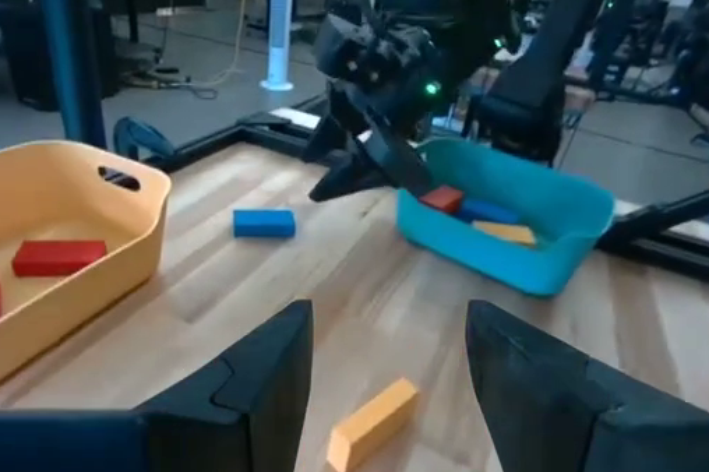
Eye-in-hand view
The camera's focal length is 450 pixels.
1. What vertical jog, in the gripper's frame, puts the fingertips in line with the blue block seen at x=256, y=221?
down: 74 mm
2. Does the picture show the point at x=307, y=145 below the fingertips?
no
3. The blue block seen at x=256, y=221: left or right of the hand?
left
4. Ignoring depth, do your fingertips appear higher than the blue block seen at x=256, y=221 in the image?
no
